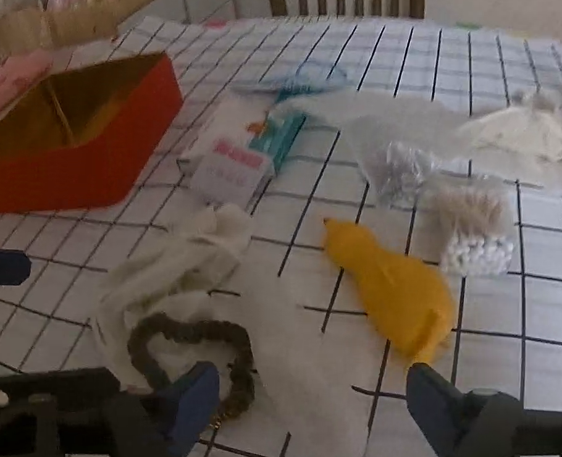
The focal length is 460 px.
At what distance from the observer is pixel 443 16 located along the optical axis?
115.6 centimetres

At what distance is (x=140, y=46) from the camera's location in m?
0.641

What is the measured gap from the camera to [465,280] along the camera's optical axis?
26.3 centimetres

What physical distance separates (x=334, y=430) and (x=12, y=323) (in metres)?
0.248

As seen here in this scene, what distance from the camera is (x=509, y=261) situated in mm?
244

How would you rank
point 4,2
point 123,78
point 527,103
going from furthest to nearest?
point 4,2, point 123,78, point 527,103

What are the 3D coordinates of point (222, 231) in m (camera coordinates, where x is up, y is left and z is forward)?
(-0.002, 0.041, 0.317)

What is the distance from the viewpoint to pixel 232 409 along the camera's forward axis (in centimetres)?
22.0

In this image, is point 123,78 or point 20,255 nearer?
point 20,255

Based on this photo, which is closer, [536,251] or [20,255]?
[20,255]

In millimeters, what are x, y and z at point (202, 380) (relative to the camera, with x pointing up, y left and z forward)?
(-41, 22, 119)

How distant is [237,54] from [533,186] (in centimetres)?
40.6

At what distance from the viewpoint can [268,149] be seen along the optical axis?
0.362 meters

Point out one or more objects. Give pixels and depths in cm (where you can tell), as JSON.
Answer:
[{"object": "scrunchie", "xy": [196, 356]}, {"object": "chicken", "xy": [399, 288], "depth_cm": 23.1}, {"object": "tissue", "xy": [318, 368], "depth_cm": 23.3}, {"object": "red box", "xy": [77, 146]}]

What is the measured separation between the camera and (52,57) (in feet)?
2.279

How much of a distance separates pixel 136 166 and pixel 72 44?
22.68 inches

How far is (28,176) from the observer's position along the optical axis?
36.4 centimetres

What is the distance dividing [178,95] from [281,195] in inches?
8.32
